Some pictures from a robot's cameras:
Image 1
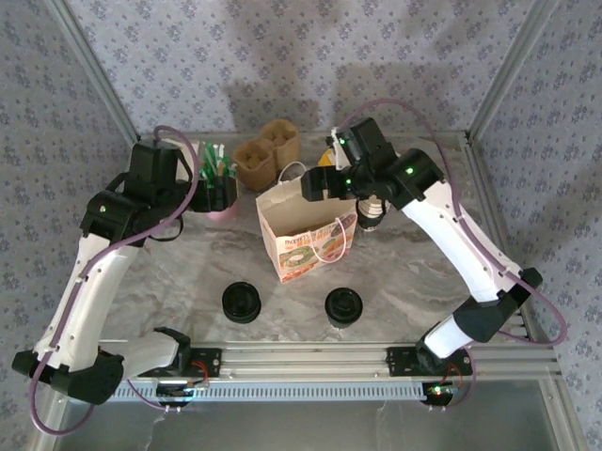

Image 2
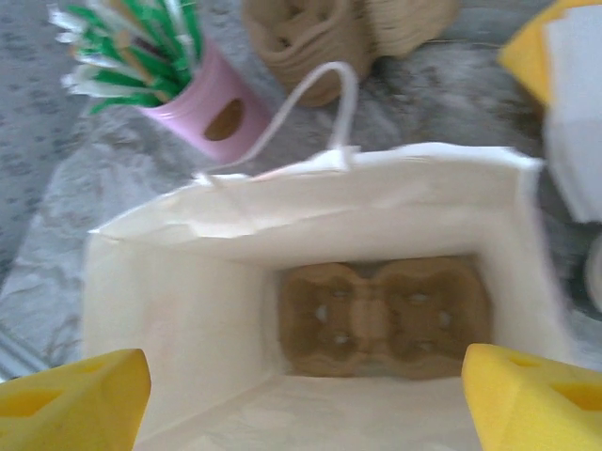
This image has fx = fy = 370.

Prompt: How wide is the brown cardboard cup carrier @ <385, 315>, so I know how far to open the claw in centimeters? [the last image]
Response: 10.7 centimetres.

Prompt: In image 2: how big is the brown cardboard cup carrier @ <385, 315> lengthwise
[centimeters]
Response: 20.2 centimetres.

